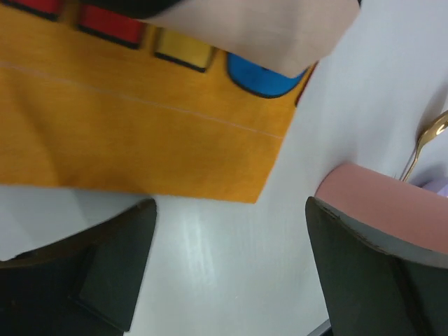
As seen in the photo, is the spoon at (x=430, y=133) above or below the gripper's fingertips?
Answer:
The spoon at (x=430, y=133) appears above the gripper's fingertips in the photo.
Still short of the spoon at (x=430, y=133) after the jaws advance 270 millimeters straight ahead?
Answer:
nope
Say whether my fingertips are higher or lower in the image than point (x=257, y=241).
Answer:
The fingertips are higher in the image.
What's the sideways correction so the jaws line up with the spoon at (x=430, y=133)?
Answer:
Around 21 centimeters right.
